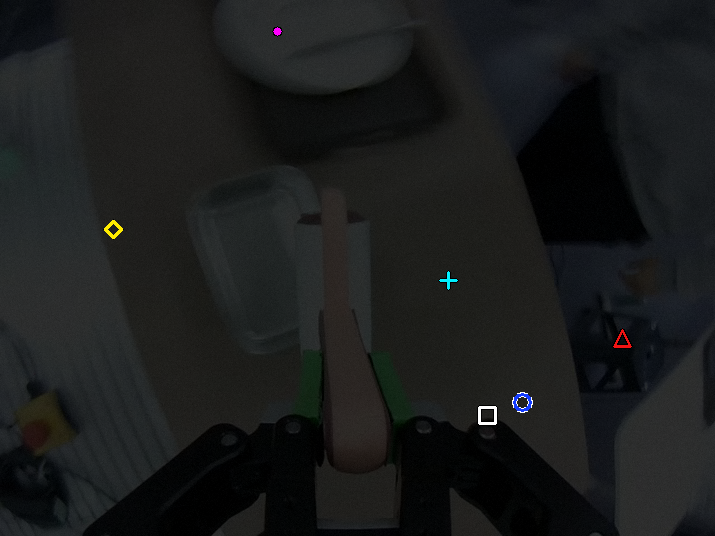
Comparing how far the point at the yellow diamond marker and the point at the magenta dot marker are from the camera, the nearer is the point at the yellow diamond marker.
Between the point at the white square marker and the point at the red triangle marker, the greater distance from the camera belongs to the point at the red triangle marker.
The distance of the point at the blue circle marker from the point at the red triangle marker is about 1.172 metres.
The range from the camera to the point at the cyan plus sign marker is 0.538 metres.
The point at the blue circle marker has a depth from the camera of 0.565 metres.
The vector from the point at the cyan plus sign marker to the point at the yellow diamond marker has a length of 0.430 metres.
